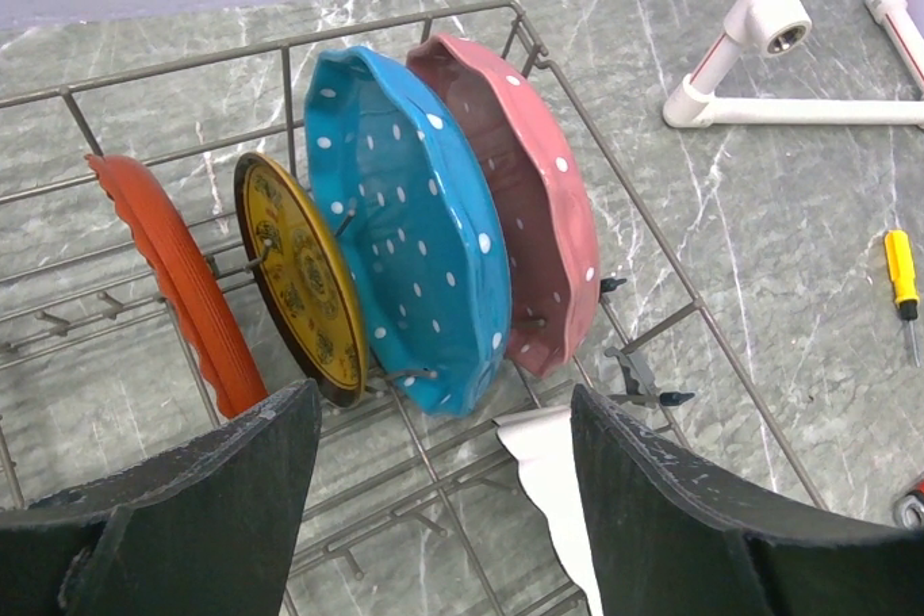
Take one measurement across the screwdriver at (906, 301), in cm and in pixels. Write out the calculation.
Physical size ≈ 14.0 cm
Edge pixels: (895, 231), (917, 366)
Size in the image = √((917 - 895)² + (366 - 231)²) = 137 px
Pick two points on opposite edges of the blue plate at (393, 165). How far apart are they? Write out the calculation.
Physical size ≈ 16.9 cm
Edge pixels: (346, 49), (479, 399)
Size in the image = √((479 - 346)² + (399 - 49)²) = 374 px
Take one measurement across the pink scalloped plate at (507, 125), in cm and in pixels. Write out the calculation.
Physical size ≈ 15.8 cm
Edge pixels: (466, 39), (574, 351)
Size in the image = √((574 - 466)² + (351 - 39)²) = 330 px
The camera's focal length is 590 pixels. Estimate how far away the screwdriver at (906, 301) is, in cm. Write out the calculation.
Distance = focal length · physical size / size in the image = 590 · 14.0 / 137 = 60.3 cm
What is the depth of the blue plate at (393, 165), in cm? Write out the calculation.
Distance = focal length · physical size / size in the image = 590 · 16.9 / 374 = 26.7 cm
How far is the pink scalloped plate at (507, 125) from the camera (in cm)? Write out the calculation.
Distance = focal length · physical size / size in the image = 590 · 15.8 / 330 = 28.2 cm
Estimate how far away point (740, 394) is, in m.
0.49
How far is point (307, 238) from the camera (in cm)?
32.2
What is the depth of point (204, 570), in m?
0.09
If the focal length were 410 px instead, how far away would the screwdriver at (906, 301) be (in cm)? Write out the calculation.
Distance = focal length · physical size / size in the image = 410 · 14.0 / 137 = 41.9 cm
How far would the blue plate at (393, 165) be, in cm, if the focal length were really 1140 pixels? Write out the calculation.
Distance = focal length · physical size / size in the image = 1140 · 16.9 / 374 = 51.5 cm
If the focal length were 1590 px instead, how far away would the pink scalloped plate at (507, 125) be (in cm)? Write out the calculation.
Distance = focal length · physical size / size in the image = 1590 · 15.8 / 330 = 76.1 cm
